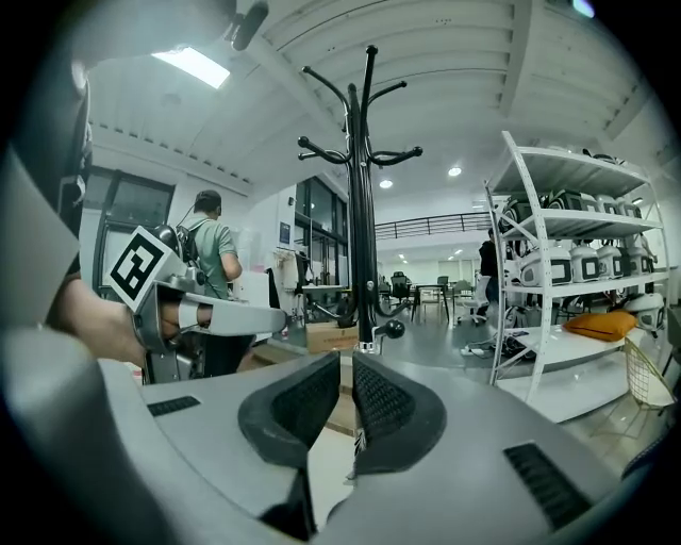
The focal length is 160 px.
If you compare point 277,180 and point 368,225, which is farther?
point 277,180

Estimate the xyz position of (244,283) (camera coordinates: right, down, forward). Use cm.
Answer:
(-138.4, 15.1, 205.0)

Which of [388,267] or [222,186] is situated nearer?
[222,186]

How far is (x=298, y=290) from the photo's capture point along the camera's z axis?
3219mm

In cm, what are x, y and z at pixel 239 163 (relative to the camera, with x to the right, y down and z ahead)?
(-158.1, -168.9, 194.1)

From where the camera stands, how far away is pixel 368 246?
290 mm

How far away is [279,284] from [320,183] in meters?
3.93

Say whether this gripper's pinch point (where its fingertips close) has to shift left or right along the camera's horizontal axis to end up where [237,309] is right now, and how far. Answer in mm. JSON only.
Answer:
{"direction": "left", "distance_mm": 91}

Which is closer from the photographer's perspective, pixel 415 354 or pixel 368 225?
pixel 368 225

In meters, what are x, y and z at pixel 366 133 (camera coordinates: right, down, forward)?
(0.053, -0.308, 0.287)

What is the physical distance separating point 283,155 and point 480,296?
3911 mm

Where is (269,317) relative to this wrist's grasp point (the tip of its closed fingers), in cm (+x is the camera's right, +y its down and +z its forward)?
(-6.6, -0.8, 4.2)

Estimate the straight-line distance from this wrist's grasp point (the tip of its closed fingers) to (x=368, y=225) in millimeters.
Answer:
241

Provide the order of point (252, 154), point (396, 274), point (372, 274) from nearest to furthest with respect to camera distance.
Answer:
point (372, 274)
point (252, 154)
point (396, 274)

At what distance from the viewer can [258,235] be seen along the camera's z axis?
2.68 m

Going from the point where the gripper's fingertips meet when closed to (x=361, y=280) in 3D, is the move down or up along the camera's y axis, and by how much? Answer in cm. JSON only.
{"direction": "up", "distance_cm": 3.9}

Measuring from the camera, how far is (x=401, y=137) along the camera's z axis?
1.54 metres

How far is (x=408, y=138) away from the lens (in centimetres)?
154.1

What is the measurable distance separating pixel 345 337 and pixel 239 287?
5.040ft

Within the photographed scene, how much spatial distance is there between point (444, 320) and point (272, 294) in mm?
3362

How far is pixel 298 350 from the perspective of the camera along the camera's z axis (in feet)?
6.56

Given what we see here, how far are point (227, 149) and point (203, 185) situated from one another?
2.414ft

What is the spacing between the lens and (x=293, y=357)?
1.86 meters

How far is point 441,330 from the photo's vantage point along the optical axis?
239.9 cm

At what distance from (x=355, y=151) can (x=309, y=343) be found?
6.420ft

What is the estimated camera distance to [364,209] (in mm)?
296

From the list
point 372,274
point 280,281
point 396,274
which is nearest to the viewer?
point 372,274
